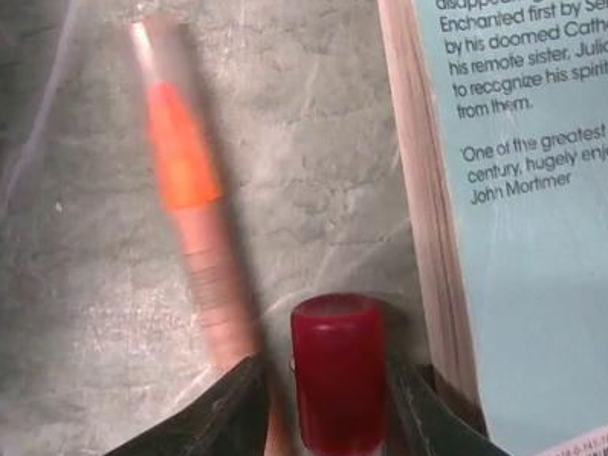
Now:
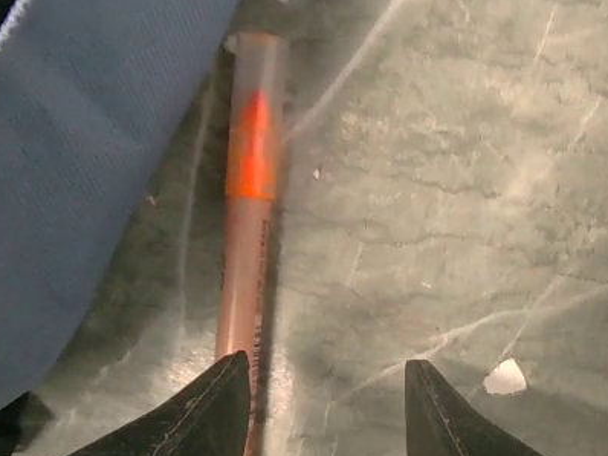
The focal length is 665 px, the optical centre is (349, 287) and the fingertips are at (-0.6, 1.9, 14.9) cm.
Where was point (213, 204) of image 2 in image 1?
out of view
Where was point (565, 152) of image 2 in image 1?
[300, 121]
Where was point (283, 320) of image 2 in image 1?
[79, 359]
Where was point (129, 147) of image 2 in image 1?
out of view
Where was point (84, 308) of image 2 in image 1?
out of view
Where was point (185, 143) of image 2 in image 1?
out of view
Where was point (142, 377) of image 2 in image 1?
out of view
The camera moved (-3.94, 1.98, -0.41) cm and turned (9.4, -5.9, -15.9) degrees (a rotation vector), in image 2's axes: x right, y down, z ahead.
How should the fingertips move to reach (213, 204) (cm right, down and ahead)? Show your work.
In image 1: out of view, so can't triangulate
Estimated depth ≈ 17.3 cm
Right of the camera = (x − centre x) × depth ÷ focal length = (213 − 349) × 17.3 ÷ 665 = -3.5 cm
Down from the camera = (y − centre y) × depth ÷ focal length = (204 − 287) × 17.3 ÷ 665 = -2.2 cm
Offset = (right, down, depth) − fingertips = (-3.5, -2.2, 17.3) − (-0.6, 1.9, 14.9) = (-2.9, -4.1, 2.4) cm
Between the fingers? no
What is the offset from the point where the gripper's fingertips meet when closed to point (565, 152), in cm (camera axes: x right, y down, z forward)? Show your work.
In image 1: (300, 121)
Lens distortion: small
Without the rotation = (300, 121) rotated by (-9.4, 5.9, 15.9) degrees = (400, 234)
Parallax in x = 400 − 565 = -165 px
Pixels from centre = 400 − 349 = 51 px
Depth = (focal length × move right − pixels from centre × move ahead) ÷ parallax = (665 × (-3.94) − 51 × (-0.41)) ÷ (-165) = (-2620.1 − (-20.91)) ÷ (-165) = -2599.19 ÷ (-165) = 15.8 cm
Right of the camera = (x − centre x) × depth ÷ focal length = (565 − 349) × 15.8 ÷ 665 = 5.1 cm
Down from the camera = (y − centre y) × depth ÷ focal length = (152 − 287) × 15.8 ÷ 665 = -3.2 cm
Offset = (right, down, depth) − fingertips = (5.1, -3.2, 15.8) − (-0.6, 1.9, 14.9) = (5.7, -5.1, 0.9) cm
Between the fingers? no
